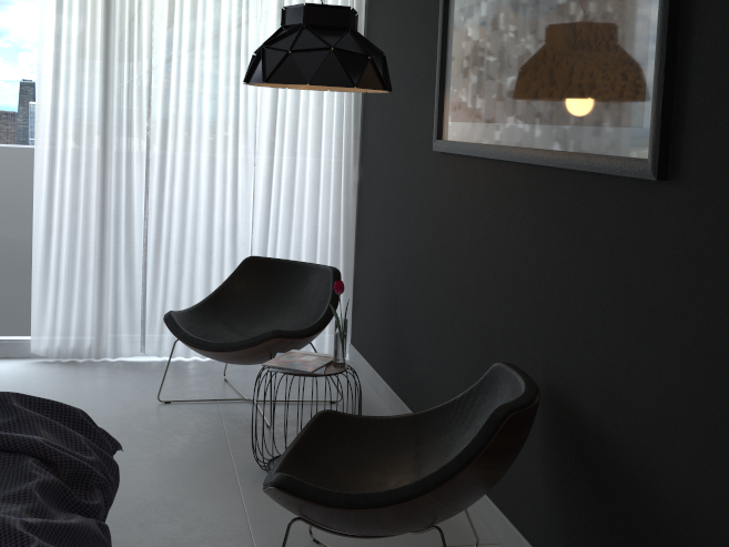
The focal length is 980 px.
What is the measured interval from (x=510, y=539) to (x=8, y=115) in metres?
3.73

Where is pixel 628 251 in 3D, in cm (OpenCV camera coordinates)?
(70, -6, 260)

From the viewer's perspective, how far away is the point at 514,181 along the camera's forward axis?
11.2 feet

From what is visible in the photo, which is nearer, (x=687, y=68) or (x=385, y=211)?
(x=687, y=68)

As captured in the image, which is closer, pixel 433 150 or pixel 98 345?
pixel 433 150

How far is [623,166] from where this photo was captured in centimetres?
255

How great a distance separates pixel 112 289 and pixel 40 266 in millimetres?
414

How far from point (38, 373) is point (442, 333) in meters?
2.42

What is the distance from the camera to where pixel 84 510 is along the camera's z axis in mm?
2416

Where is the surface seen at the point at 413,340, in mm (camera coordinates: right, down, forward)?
(231, 312, 4652)

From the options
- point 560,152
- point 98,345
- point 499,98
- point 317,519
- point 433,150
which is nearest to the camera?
point 317,519

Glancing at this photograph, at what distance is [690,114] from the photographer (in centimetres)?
230

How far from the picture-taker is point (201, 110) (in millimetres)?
5600

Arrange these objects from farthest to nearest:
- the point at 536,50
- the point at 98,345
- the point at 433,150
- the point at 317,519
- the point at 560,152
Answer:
the point at 98,345 → the point at 433,150 → the point at 536,50 → the point at 560,152 → the point at 317,519

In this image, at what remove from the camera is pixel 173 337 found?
5762 millimetres

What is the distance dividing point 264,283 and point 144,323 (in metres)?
0.88

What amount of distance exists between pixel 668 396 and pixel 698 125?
0.66 meters

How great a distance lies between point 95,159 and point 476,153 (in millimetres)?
2711

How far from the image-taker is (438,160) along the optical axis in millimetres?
4287

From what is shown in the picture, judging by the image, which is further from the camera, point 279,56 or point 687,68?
point 279,56

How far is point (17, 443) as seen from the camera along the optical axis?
8.01 feet

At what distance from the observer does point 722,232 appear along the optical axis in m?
2.17

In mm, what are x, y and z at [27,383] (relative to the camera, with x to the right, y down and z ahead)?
(-1753, 567, 5182)
